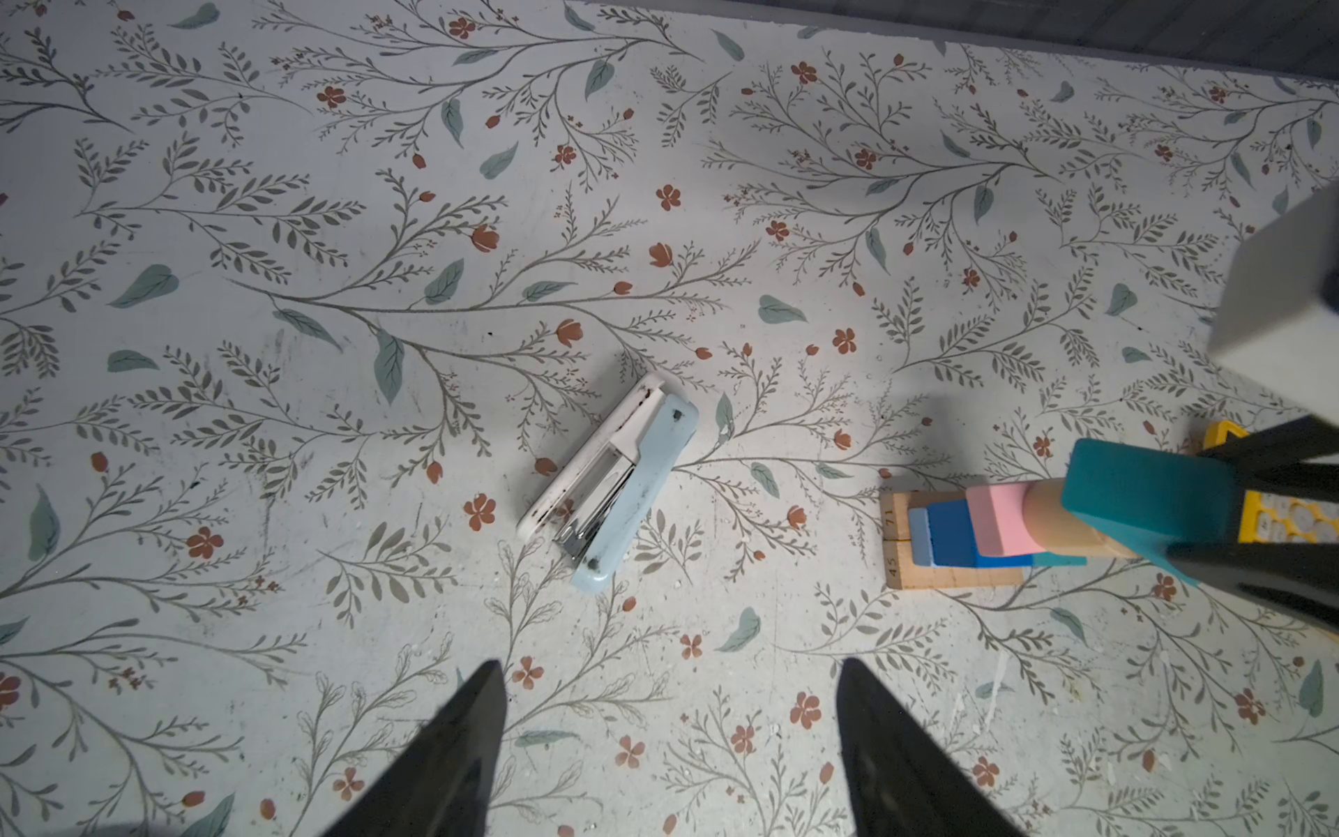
Put a dot at the midpoint of the stapler at pixel (597, 501) and the tan cylinder at pixel (1057, 530): is the tan cylinder at pixel (1057, 530) to the dot's left or right?
right
After rotating the image 360 degrees, does the tan cylinder at pixel (1057, 530) appear to the left of the stapler at pixel (597, 501)?
no
